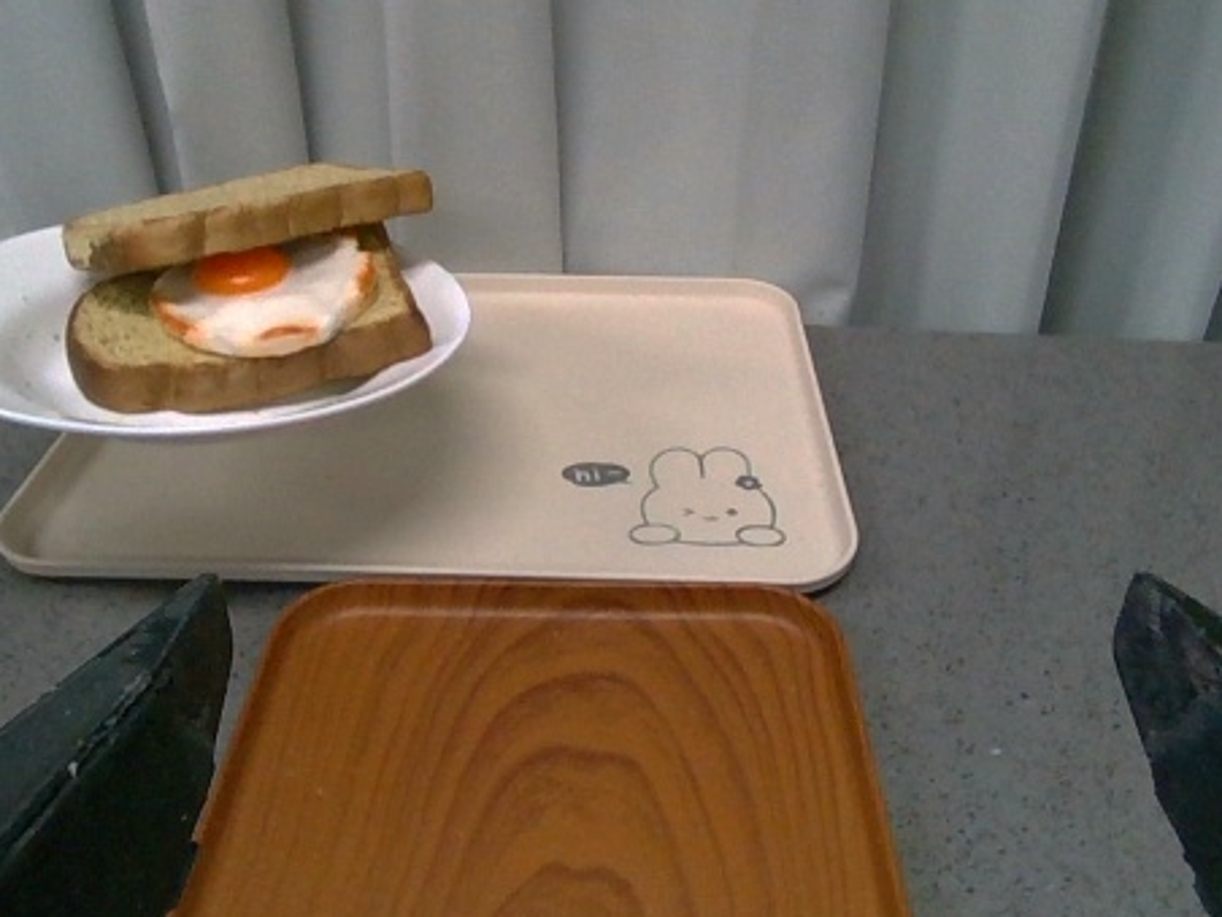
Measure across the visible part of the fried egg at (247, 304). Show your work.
Physical size ~ 8.0 cm
Edges: (161, 319), (372, 283)
Size in the image = sqrt((372 - 161)**2 + (319 - 283)**2) = 214 px
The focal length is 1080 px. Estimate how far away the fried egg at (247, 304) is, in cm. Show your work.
Depth = focal length * physical size / size in the image = 1080 * 8.0 / 214 = 40.4 cm
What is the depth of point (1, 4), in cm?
58.5
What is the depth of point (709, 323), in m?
0.634
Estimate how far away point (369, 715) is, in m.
0.394
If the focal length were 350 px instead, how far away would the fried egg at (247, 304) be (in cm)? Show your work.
Depth = focal length * physical size / size in the image = 350 * 8.0 / 214 = 13.1 cm
